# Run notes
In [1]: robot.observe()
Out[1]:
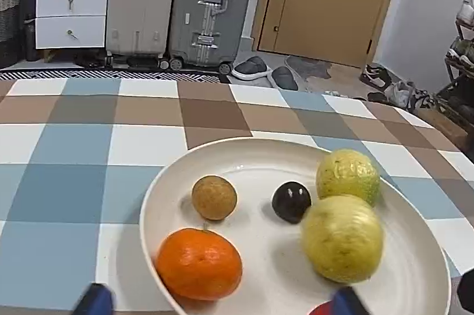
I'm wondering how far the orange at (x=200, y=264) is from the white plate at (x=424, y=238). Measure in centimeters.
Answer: about 17.6 cm
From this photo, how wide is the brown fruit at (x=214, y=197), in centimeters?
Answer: about 2.9 cm
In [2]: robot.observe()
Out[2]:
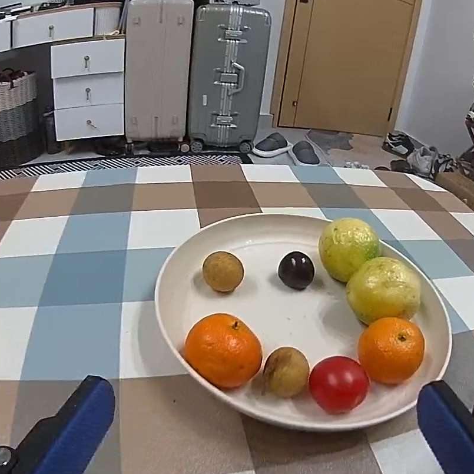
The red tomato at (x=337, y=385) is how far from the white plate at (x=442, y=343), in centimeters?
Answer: about 9.3 cm
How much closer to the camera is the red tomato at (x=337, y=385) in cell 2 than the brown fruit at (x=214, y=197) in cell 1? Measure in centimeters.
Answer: 4.4 cm
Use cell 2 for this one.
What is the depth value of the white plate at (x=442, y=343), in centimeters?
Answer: about 22.8 cm
